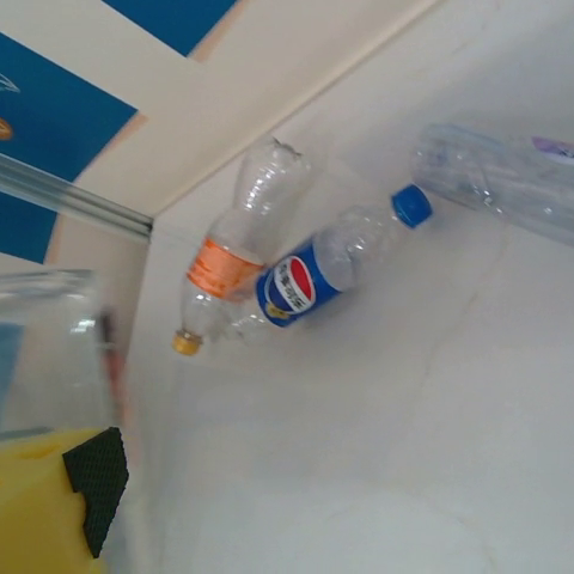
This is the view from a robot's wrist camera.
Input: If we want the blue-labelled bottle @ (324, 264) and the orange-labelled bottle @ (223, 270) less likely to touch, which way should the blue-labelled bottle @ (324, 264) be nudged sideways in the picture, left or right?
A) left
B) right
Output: B) right
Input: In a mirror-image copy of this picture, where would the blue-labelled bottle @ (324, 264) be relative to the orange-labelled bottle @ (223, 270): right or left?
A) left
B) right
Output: A) left
